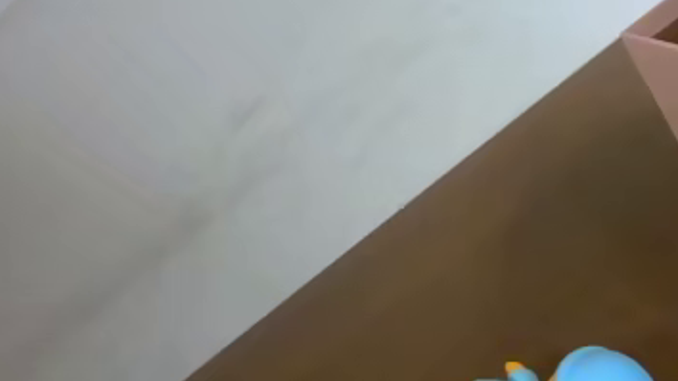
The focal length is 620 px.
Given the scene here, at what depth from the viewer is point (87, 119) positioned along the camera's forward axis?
0.594m

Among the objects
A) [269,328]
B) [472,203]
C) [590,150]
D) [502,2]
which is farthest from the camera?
[269,328]

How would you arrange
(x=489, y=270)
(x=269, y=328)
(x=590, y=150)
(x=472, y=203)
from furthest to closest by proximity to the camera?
1. (x=269, y=328)
2. (x=472, y=203)
3. (x=590, y=150)
4. (x=489, y=270)

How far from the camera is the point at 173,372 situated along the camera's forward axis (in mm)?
680

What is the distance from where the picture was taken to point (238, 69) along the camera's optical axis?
588mm

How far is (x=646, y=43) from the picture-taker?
12.23 inches

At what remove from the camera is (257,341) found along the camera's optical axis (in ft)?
2.053

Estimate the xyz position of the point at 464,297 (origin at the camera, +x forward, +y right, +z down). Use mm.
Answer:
(437, 90, 77)

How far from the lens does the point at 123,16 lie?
570mm

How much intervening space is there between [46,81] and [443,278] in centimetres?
38.7

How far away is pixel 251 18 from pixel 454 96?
0.655ft

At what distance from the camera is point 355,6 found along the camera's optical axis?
1.890ft

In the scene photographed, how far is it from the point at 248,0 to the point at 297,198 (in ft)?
0.610

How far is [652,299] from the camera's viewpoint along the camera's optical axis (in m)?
0.313

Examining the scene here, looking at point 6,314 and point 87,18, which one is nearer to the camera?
point 87,18

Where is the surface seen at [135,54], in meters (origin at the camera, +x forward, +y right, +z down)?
(0.580, -0.177, -0.118)

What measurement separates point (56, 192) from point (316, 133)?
0.249m

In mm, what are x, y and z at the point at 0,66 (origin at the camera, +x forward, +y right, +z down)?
(578, -288, -105)

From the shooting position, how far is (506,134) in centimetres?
60.3

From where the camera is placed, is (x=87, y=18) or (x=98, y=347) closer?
(x=87, y=18)

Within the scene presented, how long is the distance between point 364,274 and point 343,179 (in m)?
0.102

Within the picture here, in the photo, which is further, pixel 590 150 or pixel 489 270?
pixel 590 150

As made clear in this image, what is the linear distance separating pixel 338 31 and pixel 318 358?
29.2 cm
